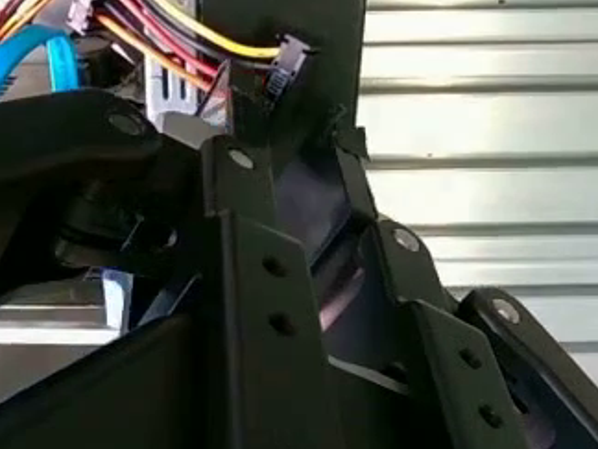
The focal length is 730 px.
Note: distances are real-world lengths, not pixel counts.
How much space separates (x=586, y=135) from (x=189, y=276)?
32.1 cm

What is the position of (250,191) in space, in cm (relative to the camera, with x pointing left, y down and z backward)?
(0.8, -0.6, -12.1)

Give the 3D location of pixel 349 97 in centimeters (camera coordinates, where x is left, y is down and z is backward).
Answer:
(-1.1, -2.9, -16.8)

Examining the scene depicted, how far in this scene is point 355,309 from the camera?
4.98 inches

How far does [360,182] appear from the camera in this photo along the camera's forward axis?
153mm

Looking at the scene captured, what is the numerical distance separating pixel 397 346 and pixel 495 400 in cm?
1.6

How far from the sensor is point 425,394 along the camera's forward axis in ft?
0.305

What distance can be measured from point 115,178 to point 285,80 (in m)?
0.054

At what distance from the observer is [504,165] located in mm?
382

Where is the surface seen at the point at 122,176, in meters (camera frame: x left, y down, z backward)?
(0.028, -0.008, -0.114)

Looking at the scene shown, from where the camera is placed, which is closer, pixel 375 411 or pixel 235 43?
pixel 375 411

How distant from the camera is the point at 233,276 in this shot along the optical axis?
0.293 feet

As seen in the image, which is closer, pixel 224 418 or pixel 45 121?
pixel 224 418

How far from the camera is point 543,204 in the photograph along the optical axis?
0.395m

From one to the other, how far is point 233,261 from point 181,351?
14 mm

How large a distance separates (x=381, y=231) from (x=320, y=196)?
2.3cm

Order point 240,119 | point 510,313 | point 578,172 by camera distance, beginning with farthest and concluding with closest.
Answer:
point 578,172 > point 240,119 > point 510,313

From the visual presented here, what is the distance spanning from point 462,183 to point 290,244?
0.973ft

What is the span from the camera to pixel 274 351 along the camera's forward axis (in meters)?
0.081

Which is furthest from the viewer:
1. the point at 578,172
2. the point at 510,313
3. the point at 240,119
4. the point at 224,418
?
the point at 578,172

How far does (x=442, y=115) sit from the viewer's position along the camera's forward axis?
1.198 ft

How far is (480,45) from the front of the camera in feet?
1.143
